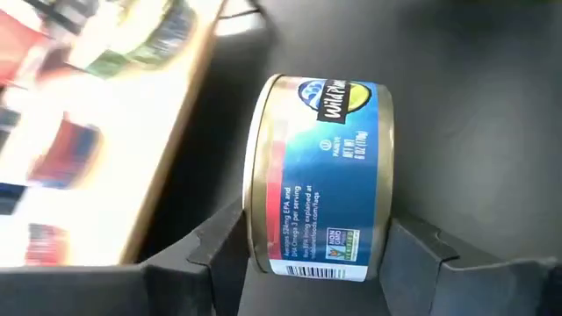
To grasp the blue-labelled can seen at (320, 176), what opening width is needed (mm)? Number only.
43

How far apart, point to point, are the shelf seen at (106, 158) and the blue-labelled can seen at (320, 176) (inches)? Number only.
9.8

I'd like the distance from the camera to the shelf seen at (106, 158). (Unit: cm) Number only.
26.0

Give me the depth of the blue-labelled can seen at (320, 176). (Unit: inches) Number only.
3.2

